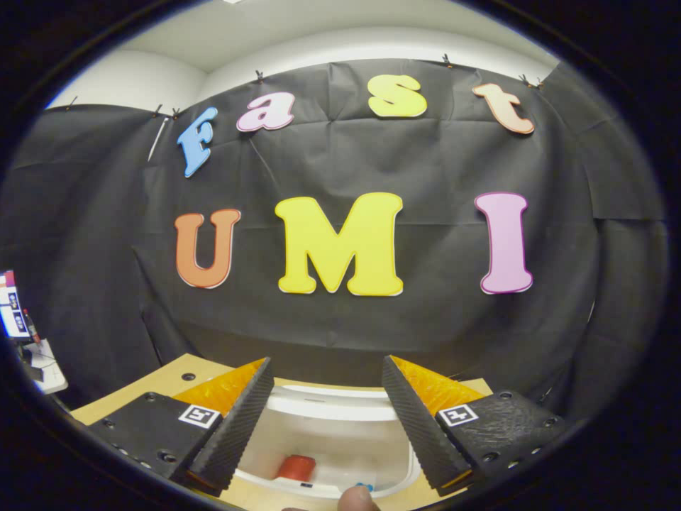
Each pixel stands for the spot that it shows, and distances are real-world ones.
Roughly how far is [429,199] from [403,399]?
0.552m

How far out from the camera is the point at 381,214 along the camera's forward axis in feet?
1.851

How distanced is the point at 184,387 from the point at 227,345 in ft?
0.822

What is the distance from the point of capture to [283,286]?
0.629 meters

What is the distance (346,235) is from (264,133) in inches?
19.73

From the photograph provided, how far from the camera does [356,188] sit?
22.80 inches

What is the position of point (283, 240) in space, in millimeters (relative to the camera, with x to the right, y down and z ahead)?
(-161, -50, 626)

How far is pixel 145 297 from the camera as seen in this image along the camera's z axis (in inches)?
27.87

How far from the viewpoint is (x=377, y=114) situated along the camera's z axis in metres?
0.568

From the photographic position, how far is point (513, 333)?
483 millimetres

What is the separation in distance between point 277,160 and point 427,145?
45.2cm

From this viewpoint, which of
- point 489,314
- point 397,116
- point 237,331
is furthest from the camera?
point 237,331

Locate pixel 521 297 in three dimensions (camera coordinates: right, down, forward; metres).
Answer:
(0.506, 0.122, 0.469)

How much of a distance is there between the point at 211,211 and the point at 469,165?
831 mm

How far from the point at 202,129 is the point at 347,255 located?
0.858 m

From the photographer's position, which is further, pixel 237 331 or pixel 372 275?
pixel 237 331

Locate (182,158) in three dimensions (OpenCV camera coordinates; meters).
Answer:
(-0.655, -0.476, 0.700)

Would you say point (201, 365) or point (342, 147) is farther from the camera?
point (201, 365)

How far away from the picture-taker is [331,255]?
23.42 inches

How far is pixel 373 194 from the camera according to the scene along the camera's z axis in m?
0.566

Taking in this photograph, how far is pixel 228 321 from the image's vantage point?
0.665 metres

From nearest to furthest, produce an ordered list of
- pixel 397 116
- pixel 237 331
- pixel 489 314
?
pixel 489 314 < pixel 397 116 < pixel 237 331
